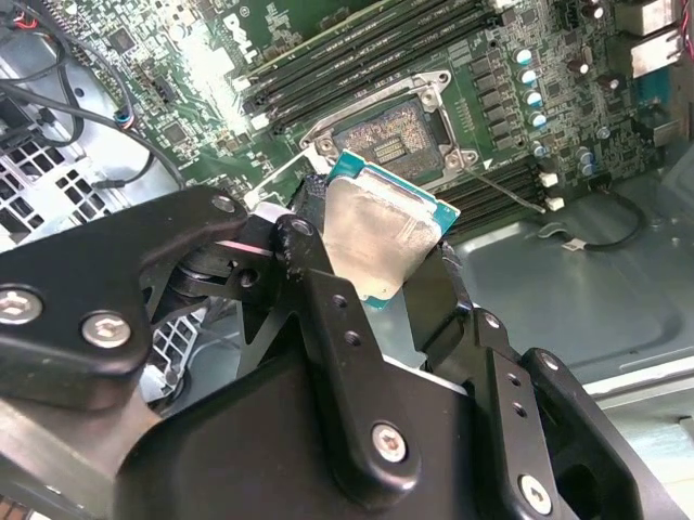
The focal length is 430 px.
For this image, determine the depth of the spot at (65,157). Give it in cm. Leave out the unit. 29.8
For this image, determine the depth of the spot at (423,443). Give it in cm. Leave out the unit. 7.3
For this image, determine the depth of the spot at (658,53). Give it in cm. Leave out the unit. 22.1
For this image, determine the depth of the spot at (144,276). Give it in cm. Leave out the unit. 7.6
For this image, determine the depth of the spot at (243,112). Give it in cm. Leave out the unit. 27.2
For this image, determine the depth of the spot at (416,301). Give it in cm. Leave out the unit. 14.6
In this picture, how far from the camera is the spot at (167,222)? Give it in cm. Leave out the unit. 8.8
